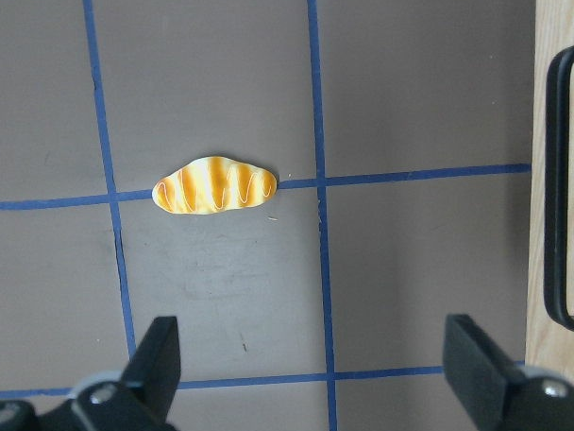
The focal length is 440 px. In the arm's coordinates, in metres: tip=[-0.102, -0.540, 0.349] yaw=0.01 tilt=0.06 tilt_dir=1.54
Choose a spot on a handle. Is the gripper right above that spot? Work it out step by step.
Handle: pixel (560, 69)
Where the gripper would land: (296, 206)
Error right in the picture ≈ 0.150 m
Error up in the picture ≈ 0.106 m
Picture right, in the arm's axes = (cos(yaw), sin(yaw)) = (cos(0.01), sin(0.01)) = (1.000, 0.010)
Picture up, in the arm's axes = (-sin(yaw), cos(yaw)) = (-0.010, 1.000)
Move = error right × picture right + error up × picture up = 0.150 × (1.000, 0.010) + 0.106 × (-0.010, 1.000) = (0.149, 0.107) m
New position = tip + move = (-0.102, -0.540) + (0.149, 0.107) = (0.047, -0.433) m
Length of the move = √(0.149² + 0.107²) = 0.183 m
Lined up (within 0.02 m)? 0.183 ≥ 0.02, so no
